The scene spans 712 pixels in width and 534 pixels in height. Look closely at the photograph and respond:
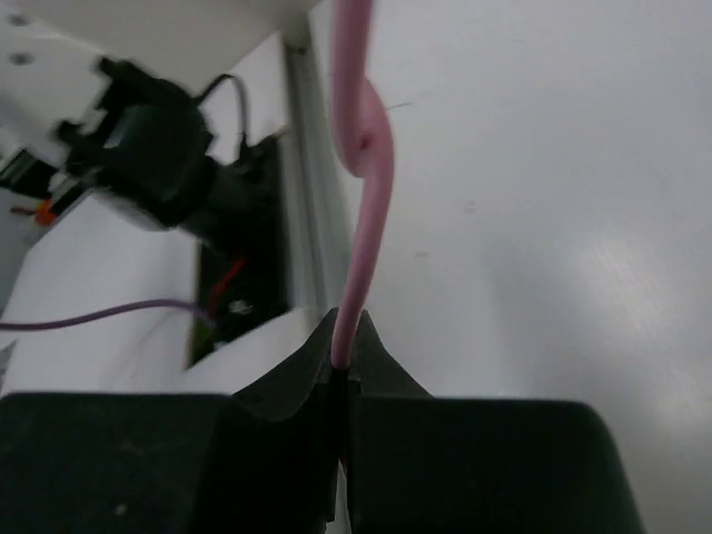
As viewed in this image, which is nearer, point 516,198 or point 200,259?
point 516,198

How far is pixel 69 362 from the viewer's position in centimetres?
47.6

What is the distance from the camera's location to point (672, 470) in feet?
0.51

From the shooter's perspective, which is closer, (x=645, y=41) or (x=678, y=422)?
(x=678, y=422)

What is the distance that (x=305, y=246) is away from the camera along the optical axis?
334 millimetres

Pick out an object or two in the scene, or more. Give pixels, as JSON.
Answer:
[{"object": "cable", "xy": [362, 223]}]

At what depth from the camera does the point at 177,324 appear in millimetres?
383

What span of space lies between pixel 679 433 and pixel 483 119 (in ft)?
0.66

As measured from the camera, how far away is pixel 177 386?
0.34m

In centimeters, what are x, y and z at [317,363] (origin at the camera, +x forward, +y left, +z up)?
(9.5, 1.0, -2.2)

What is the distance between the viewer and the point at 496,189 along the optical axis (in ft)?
0.82

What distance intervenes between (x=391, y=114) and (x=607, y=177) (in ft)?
0.57

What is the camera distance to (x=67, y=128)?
0.789ft

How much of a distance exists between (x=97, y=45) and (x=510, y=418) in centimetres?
64.0

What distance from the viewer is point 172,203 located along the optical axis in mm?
282

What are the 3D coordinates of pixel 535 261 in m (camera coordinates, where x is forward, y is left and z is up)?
(0.219, -0.085, 0.001)

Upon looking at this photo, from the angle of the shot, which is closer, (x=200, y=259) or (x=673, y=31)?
(x=673, y=31)

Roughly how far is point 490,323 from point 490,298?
13mm
